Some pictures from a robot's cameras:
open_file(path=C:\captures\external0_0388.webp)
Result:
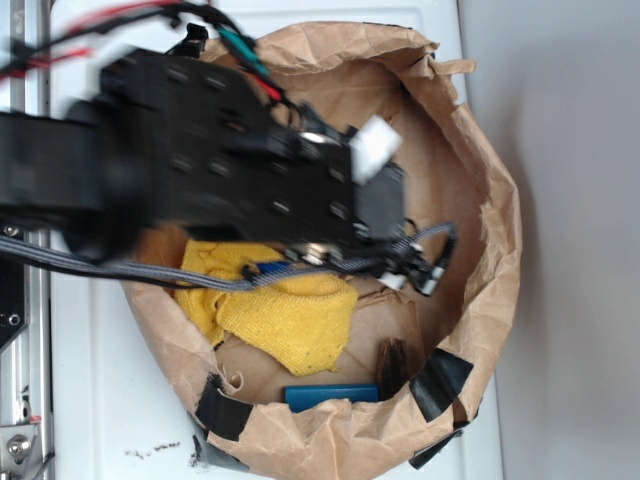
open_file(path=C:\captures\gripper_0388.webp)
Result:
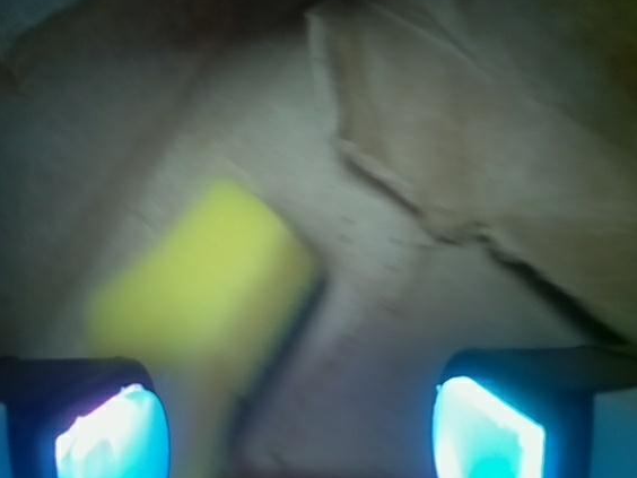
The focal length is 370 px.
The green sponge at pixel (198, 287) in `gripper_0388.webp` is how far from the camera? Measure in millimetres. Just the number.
77
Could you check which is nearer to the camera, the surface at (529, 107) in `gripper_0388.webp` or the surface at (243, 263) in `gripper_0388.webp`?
surface at (243, 263) in `gripper_0388.webp`
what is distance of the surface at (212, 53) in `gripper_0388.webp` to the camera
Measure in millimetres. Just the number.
111
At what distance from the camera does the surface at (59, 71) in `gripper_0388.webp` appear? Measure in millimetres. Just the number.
86
